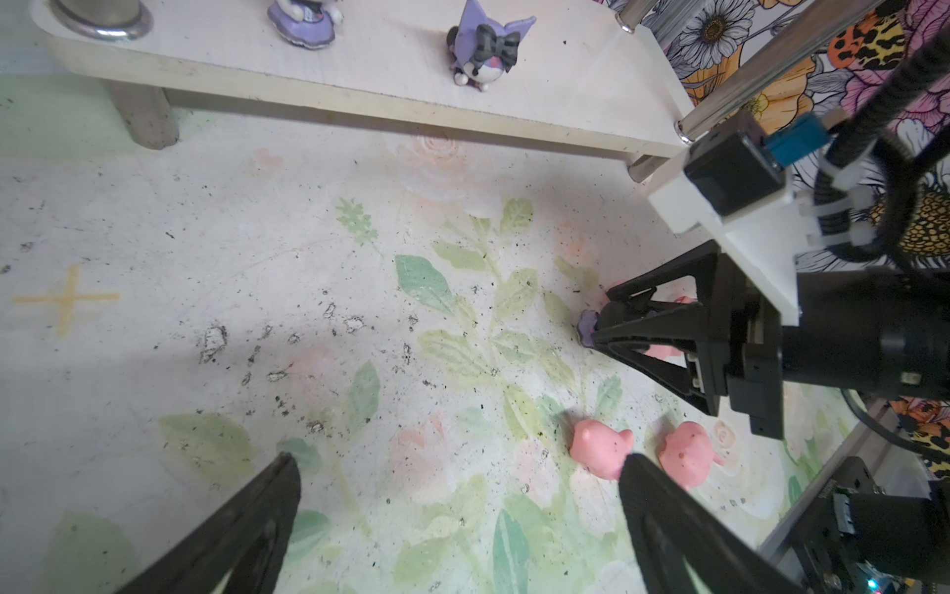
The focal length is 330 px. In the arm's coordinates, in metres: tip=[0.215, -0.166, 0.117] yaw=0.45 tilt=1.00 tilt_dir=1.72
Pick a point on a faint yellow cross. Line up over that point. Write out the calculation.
Faint yellow cross: pixel (67, 298)
Going straight down, the gripper lands at: (377, 473)
Gap right in the image ≈ -0.149 m
Gap up in the image ≈ 0.068 m
Image right, in the arm's axes = (cos(yaw), sin(yaw)) = (cos(0.45), sin(0.45)) = (0.900, 0.435)
Image up, in the arm's axes = (-sin(yaw), cos(yaw)) = (-0.435, 0.900)
Move = gap right × image right + gap up × image up = -0.149 × (0.900, 0.435) + 0.068 × (-0.435, 0.900) = (-0.164, -0.004) m
New position = tip + move = (0.215, -0.166) + (-0.164, -0.004) = (0.051, -0.170) m
Length of the move = √((-0.164)² + (-0.004)²) = 0.164 m
Lined up before the move (within 0.02 m)? 0.164 ≥ 0.02, so no
